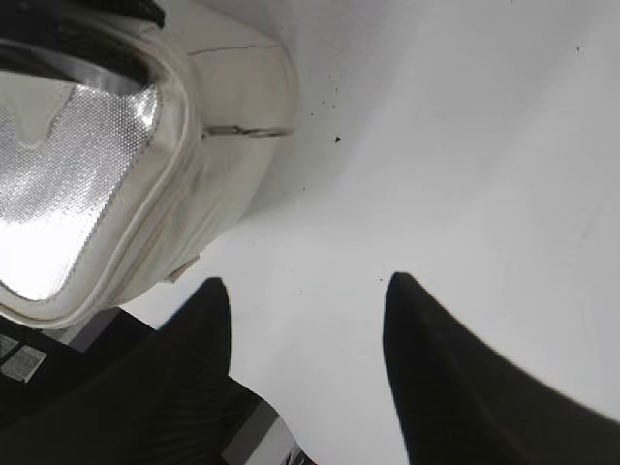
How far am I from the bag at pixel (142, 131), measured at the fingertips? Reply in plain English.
That's about 0.090 meters.
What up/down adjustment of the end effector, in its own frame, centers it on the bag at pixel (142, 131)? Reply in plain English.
It's 0.031 meters up.
